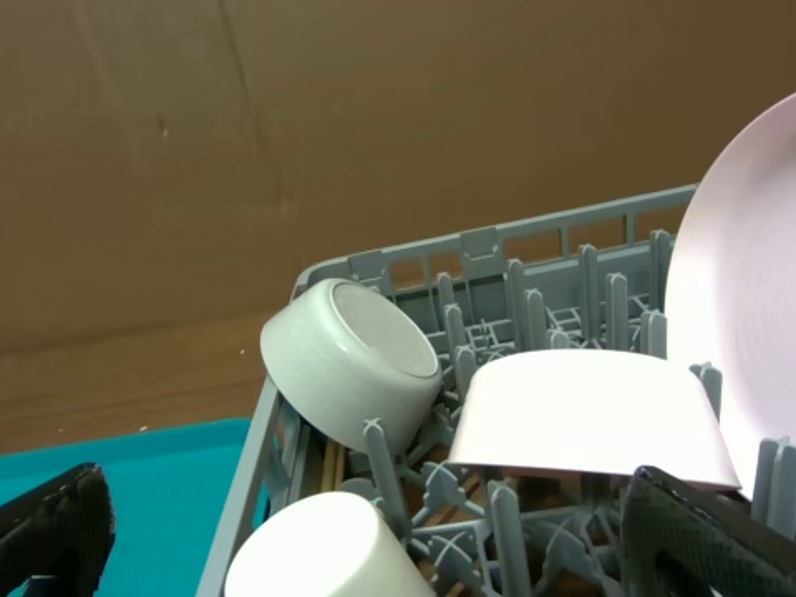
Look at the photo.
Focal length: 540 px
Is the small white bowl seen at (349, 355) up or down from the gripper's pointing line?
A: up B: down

B

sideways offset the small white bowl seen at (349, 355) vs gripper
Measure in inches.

left by 0.4 in

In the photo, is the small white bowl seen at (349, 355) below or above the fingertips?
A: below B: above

B

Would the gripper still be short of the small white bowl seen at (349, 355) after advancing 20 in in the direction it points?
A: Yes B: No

B

